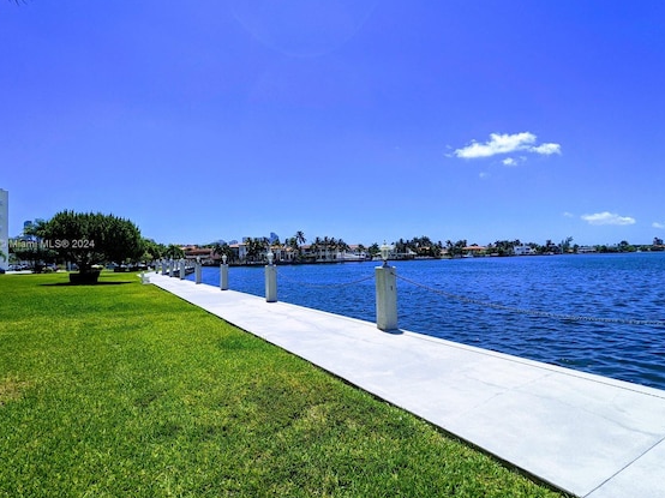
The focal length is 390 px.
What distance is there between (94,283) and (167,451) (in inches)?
1324

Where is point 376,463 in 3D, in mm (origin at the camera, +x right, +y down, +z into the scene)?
(342, 1690, 3093)

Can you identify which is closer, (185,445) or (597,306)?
(185,445)

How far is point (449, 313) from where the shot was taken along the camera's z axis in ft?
44.5

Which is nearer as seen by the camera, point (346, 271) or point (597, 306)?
point (597, 306)

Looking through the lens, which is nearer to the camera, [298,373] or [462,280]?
[298,373]

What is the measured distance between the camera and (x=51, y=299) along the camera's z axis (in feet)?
56.1

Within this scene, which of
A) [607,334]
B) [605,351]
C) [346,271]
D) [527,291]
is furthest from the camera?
[346,271]

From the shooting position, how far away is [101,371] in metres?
5.81

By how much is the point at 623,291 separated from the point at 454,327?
605 inches

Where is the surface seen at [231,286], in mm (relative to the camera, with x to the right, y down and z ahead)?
(-8020, 2948, 30682)

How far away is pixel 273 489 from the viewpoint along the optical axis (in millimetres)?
2778

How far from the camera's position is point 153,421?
155 inches

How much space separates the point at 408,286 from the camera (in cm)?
2627

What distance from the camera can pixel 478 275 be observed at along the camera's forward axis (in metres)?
41.8

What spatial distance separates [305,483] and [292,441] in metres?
0.61

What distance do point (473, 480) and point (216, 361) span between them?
14.2ft

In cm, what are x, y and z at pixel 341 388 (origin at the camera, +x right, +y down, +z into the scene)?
(11, 169, 475)

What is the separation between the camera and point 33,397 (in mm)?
4704

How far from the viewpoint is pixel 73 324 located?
33.6 ft

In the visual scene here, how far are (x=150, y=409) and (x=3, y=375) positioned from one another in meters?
3.14

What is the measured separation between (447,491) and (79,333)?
30.1ft

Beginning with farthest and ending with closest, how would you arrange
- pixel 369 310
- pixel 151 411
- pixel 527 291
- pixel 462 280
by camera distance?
pixel 462 280
pixel 527 291
pixel 369 310
pixel 151 411
